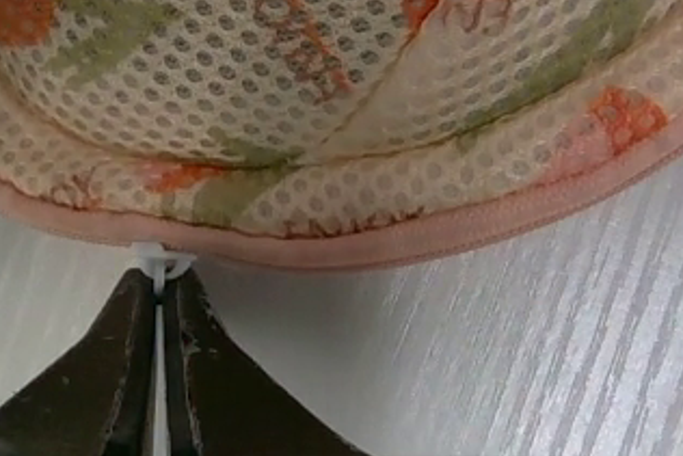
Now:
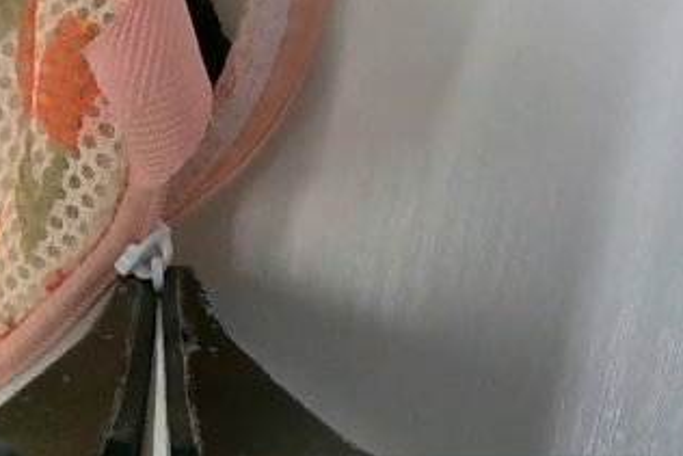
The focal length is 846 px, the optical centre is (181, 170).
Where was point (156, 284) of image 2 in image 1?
on the gripper
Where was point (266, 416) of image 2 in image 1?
on the gripper
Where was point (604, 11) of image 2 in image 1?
out of view
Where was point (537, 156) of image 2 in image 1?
out of view
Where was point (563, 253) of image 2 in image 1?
out of view
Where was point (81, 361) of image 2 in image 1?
on the gripper
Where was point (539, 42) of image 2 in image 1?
out of view
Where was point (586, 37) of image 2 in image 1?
out of view
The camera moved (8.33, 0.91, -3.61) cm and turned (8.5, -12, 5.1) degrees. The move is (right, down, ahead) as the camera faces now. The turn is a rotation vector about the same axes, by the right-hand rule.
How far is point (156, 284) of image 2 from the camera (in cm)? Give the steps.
In image 1: it moves with the camera, so can't triangulate
Depth ~ 13.4 cm
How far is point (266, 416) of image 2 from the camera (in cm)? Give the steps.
In image 1: it moves with the camera, so can't triangulate
Depth ~ 8.3 cm
